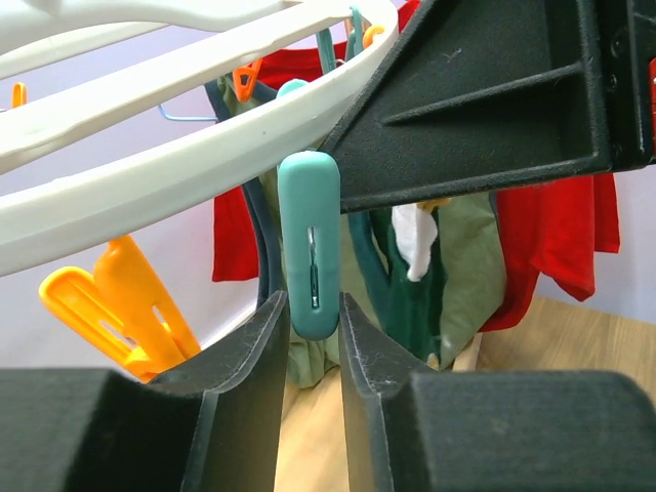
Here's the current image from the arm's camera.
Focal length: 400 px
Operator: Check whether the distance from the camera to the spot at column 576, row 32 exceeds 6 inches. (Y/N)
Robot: N
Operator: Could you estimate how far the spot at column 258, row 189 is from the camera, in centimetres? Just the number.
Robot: 46.4
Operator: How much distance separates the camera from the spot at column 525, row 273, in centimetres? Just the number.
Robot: 45.4
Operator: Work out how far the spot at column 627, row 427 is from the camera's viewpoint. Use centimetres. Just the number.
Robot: 3.1
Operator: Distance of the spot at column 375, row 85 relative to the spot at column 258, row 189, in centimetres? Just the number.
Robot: 36.6
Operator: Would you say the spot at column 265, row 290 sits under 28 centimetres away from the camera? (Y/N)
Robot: N
